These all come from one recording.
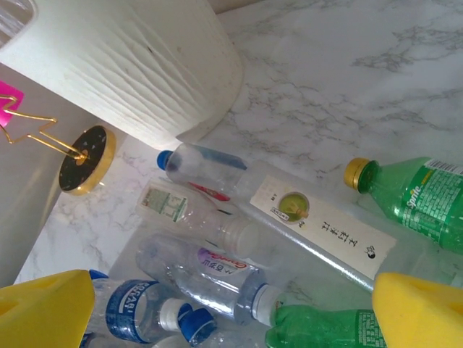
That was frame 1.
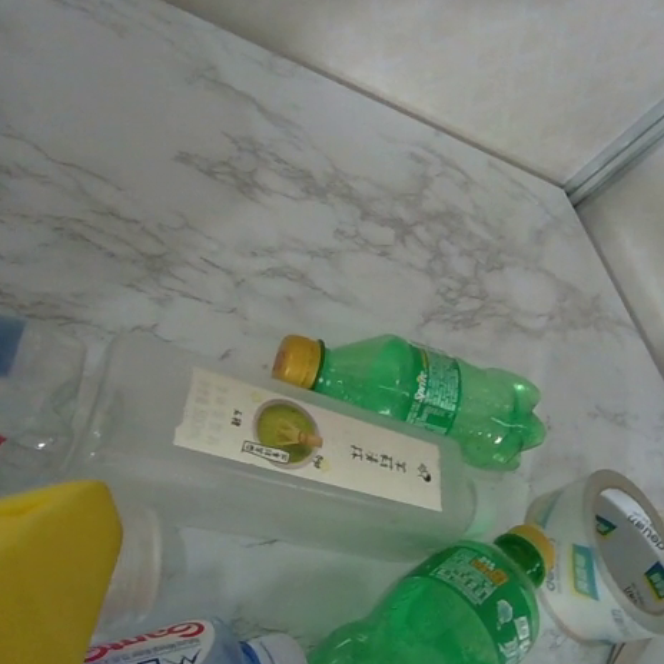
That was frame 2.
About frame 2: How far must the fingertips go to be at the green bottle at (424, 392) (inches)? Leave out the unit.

7.8

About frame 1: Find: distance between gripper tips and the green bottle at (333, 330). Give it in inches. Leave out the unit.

5.7

